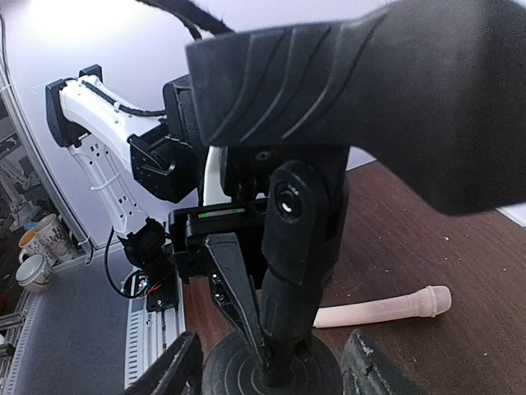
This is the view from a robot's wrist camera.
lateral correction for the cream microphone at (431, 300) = right
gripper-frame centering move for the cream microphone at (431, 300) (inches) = right: 9.4, down: 7.4
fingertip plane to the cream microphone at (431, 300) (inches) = 7.3
